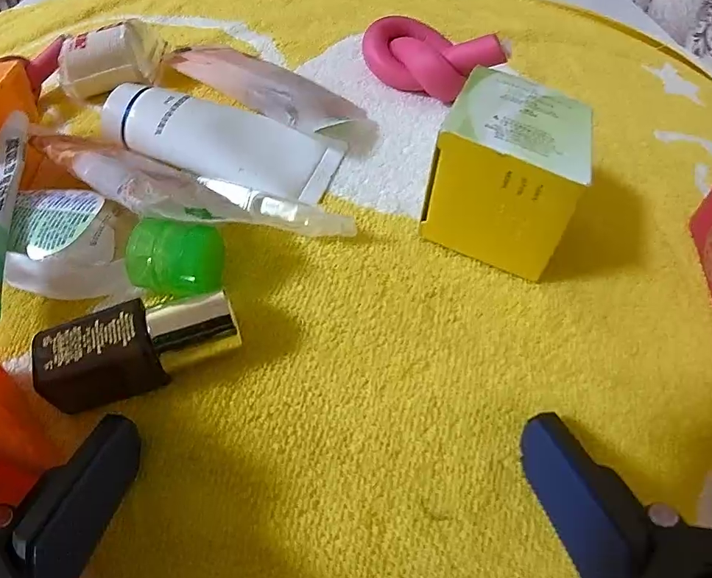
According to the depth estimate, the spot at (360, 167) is 0.17 m from the camera.
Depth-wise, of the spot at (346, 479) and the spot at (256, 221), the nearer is the spot at (346, 479).
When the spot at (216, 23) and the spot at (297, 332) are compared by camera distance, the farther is the spot at (216, 23).
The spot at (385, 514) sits 0.10 m from the camera.
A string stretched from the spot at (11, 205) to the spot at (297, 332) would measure 0.11 m.
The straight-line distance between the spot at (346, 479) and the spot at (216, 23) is 0.28 m.
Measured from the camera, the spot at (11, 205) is 0.12 m away.
